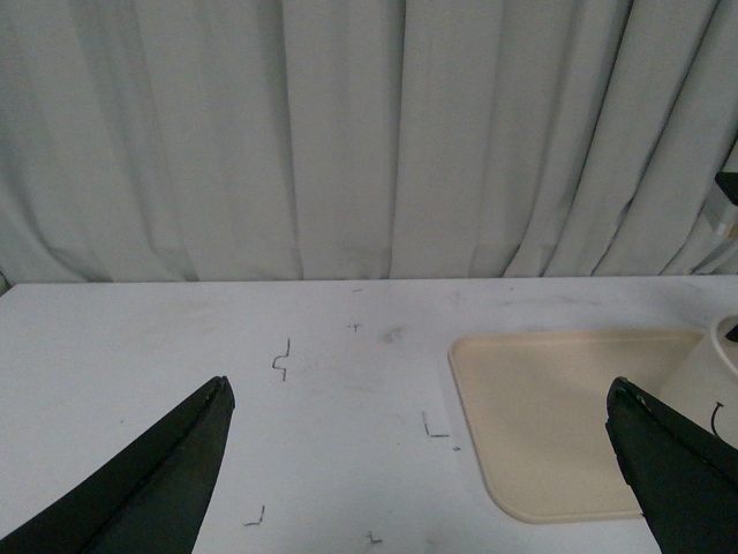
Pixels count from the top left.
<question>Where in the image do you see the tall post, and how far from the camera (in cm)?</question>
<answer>The camera can't see the tall post from here.</answer>
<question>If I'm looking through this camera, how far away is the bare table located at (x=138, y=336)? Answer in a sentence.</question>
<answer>The camera sees the bare table located at (x=138, y=336) at a depth of 53.0 centimetres.</answer>
